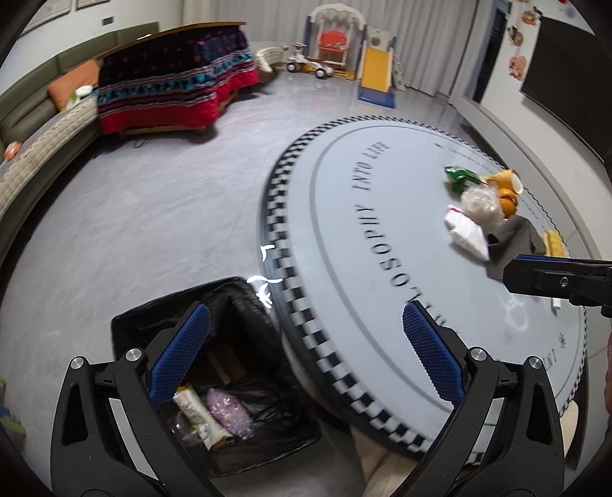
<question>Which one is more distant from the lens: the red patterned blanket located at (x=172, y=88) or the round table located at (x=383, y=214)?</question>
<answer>red patterned blanket</answer>
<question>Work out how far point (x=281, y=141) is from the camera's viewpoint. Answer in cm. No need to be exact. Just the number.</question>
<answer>119</answer>
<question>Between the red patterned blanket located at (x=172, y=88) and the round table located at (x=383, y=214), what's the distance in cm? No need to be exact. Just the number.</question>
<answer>127</answer>
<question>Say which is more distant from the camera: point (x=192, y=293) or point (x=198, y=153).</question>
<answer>point (x=198, y=153)</answer>
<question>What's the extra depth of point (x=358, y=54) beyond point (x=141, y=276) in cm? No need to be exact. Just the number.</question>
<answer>172</answer>
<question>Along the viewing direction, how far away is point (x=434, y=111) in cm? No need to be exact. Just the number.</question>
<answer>217</answer>
